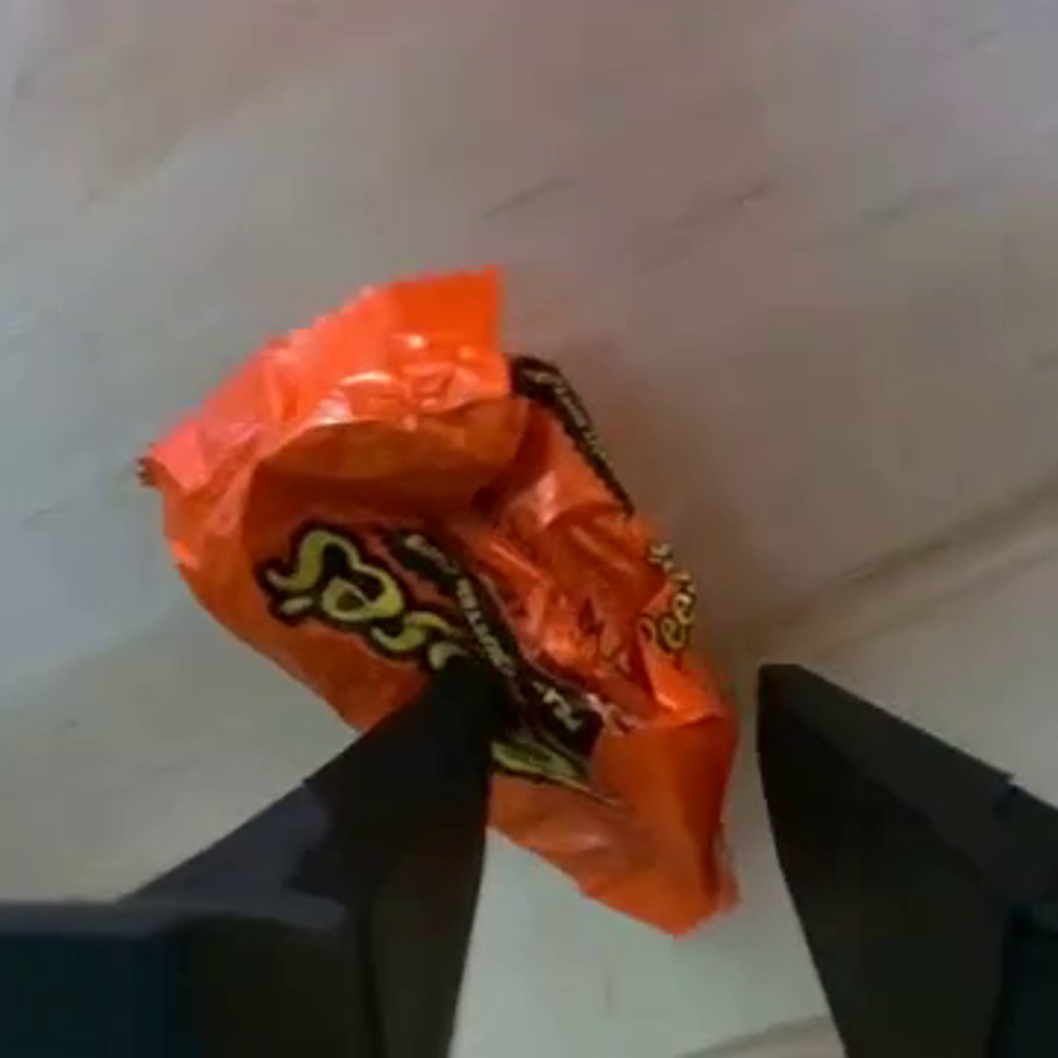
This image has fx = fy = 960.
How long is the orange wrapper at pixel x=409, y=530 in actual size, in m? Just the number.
0.075
